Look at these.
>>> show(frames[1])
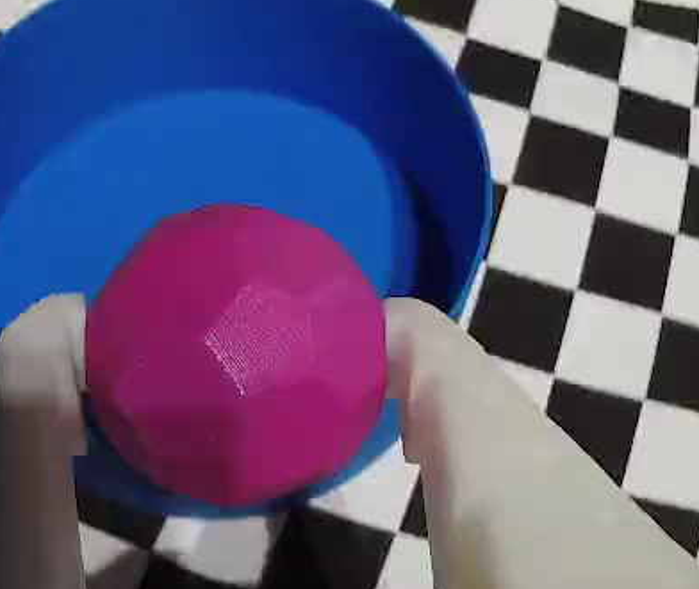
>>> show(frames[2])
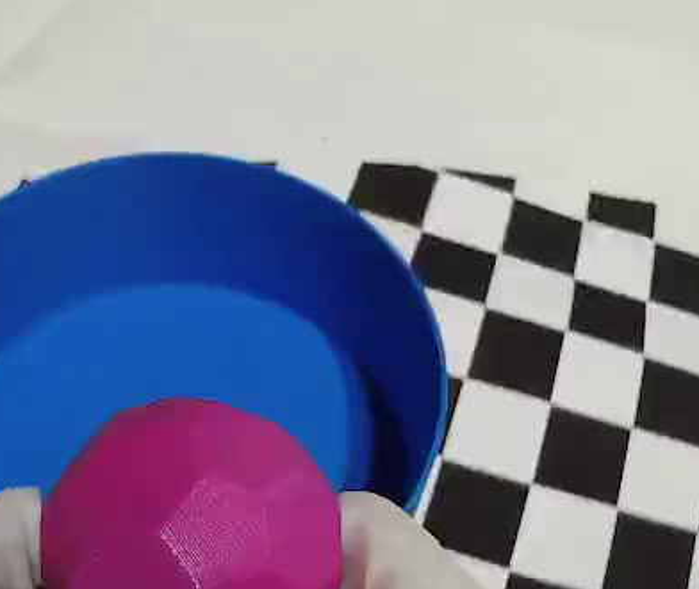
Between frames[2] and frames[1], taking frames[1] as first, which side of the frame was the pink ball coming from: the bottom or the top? The top
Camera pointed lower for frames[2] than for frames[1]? No
